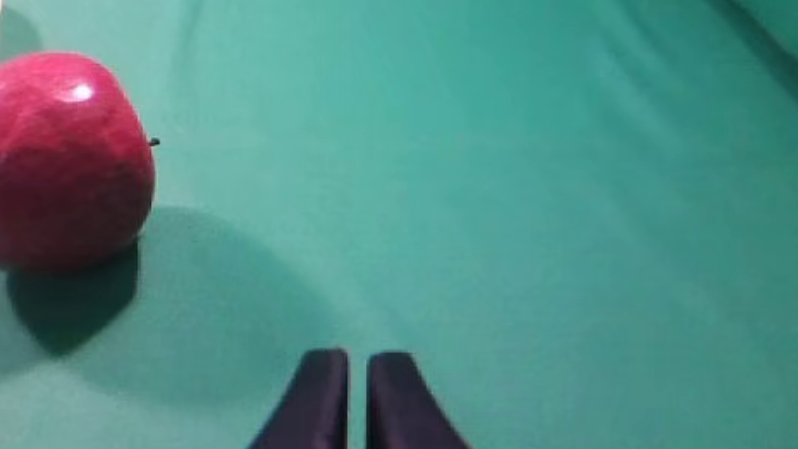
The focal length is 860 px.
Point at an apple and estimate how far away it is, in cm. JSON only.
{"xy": [40, 145], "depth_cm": 28.7}
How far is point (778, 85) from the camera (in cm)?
44.4
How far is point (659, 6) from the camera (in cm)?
51.4
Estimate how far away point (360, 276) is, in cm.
33.1
